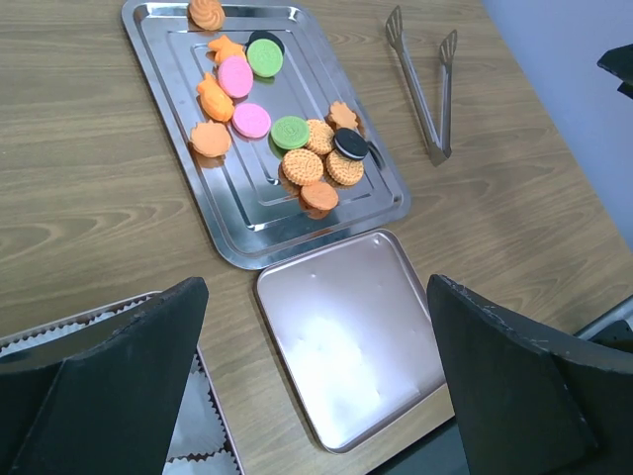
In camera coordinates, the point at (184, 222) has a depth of 14.4 inches.
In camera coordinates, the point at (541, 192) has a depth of 24.7 inches.
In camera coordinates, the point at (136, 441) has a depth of 3.7 inches.
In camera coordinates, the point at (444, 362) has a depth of 5.2 inches.
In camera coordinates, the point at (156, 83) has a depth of 15.7 inches.
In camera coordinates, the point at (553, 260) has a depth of 22.6 inches.
